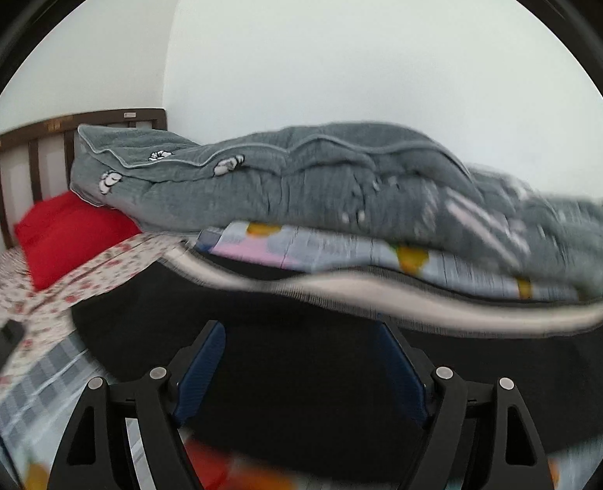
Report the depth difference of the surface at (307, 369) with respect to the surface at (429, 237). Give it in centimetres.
-16.2
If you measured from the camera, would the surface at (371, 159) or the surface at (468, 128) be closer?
surface at (371, 159)
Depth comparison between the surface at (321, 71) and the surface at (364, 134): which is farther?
surface at (321, 71)
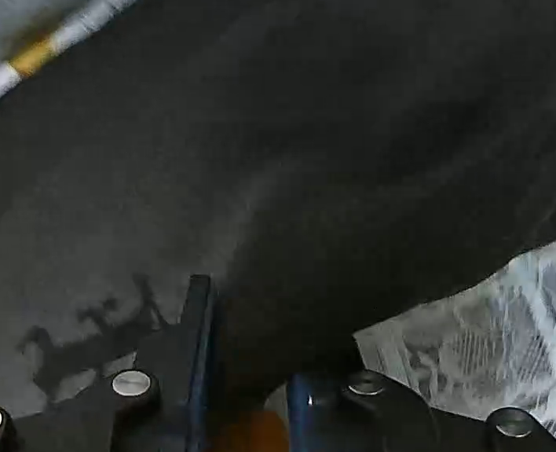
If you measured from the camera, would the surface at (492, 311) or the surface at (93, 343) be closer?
surface at (492, 311)
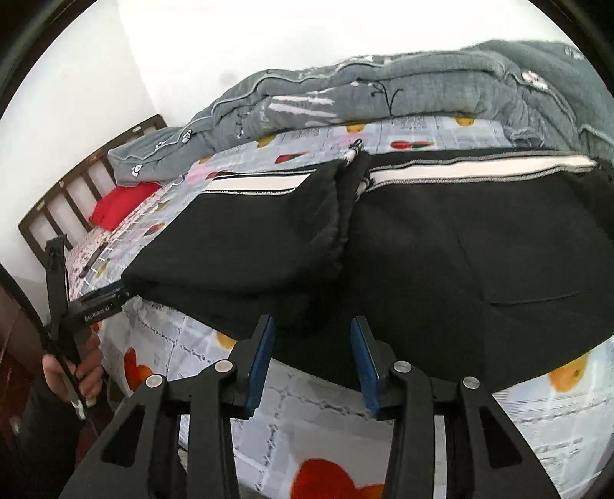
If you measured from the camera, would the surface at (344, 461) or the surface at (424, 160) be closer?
surface at (344, 461)
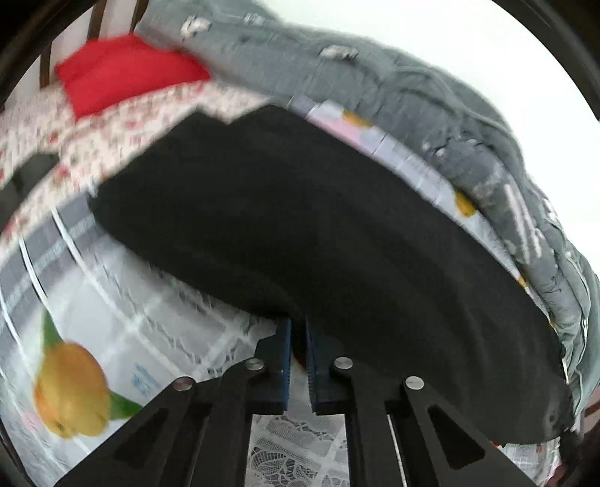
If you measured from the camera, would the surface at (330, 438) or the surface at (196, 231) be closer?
surface at (330, 438)
